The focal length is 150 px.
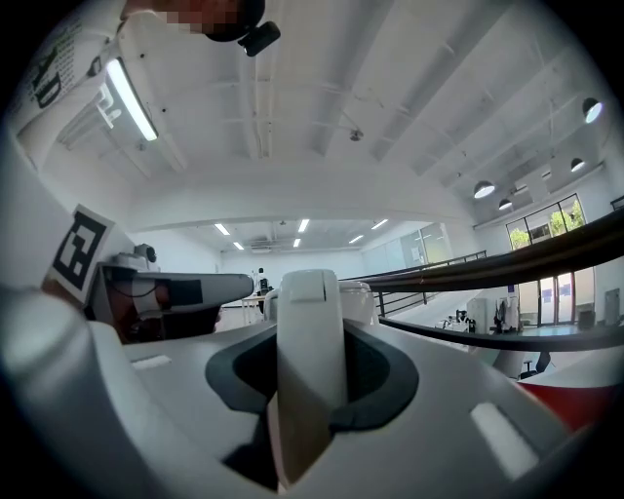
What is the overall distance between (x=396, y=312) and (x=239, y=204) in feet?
11.77

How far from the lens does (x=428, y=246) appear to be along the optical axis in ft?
14.14

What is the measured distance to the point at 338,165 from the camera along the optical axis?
2756mm

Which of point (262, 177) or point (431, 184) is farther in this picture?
point (431, 184)

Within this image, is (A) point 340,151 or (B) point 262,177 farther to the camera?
(A) point 340,151

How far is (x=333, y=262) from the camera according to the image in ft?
19.93

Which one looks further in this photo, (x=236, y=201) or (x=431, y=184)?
(x=431, y=184)

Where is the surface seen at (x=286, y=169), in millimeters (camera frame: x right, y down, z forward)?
(-524, -1417, 2458)

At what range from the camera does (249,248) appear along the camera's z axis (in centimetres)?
550.1

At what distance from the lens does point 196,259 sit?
451.1cm

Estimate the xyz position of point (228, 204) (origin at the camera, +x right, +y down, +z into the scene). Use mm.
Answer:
(-1391, -689, 2116)

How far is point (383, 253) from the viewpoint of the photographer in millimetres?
6033

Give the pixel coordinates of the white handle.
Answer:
(310, 341)

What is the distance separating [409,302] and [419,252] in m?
2.60

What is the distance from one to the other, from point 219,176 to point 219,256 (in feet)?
16.80

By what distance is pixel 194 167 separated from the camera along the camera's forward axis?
2072 millimetres

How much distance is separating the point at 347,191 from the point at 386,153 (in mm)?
1386

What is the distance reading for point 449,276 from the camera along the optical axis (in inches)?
13.32
